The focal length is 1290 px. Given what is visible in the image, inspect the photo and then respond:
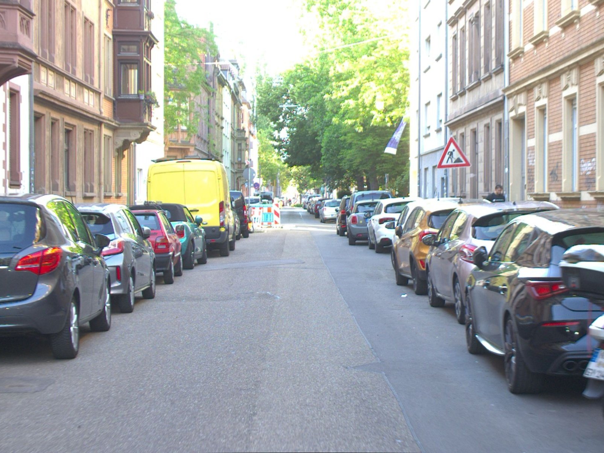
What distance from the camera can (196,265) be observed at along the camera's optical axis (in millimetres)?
25501

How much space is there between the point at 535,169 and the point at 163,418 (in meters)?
25.3

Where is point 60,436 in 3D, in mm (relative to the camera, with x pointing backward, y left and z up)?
(-8705, 1626, -1407)

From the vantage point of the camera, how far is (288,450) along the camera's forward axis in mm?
8140

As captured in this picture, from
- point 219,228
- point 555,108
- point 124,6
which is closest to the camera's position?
point 555,108

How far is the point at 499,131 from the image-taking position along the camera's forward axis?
3807 centimetres

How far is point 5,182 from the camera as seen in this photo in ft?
88.5

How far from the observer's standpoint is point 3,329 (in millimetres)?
11666

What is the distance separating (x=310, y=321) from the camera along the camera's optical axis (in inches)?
651

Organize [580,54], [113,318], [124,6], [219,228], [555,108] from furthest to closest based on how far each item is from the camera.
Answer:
[124,6] > [219,228] > [555,108] > [580,54] > [113,318]

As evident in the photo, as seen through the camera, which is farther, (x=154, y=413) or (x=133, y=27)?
(x=133, y=27)

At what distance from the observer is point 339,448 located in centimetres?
820

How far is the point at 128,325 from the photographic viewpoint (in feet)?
53.4

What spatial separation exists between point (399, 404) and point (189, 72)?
2438 inches

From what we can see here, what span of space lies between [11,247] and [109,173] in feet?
99.8

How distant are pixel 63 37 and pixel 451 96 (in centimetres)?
2062

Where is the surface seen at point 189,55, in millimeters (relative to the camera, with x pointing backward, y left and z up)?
(-68634, 5975, 9022)

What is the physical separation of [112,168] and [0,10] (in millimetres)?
18429

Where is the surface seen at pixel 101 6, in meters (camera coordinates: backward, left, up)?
(-40.68, 6.31, 6.87)

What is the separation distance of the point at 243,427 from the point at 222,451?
0.72 meters

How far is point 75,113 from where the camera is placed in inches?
1411

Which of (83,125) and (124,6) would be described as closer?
(83,125)

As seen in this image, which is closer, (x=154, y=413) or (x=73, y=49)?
(x=154, y=413)
